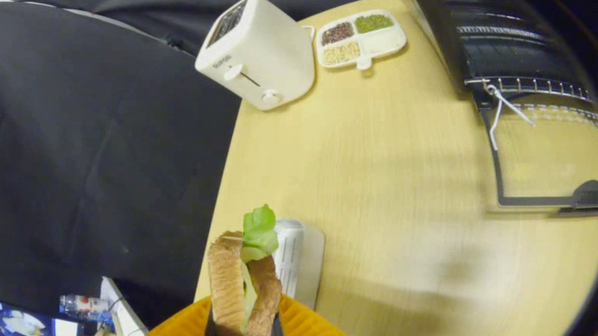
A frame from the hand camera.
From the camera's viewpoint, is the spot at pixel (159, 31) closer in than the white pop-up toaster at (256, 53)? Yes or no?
no
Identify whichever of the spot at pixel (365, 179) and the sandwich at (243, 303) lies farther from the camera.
the spot at pixel (365, 179)
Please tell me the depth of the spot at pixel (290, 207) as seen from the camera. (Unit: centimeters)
Close to 39.0 centimeters.
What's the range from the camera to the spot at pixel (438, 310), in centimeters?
Looks like 20.1 centimeters.
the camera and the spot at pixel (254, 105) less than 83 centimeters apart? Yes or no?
yes
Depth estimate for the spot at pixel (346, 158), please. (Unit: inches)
Close to 14.3 inches.
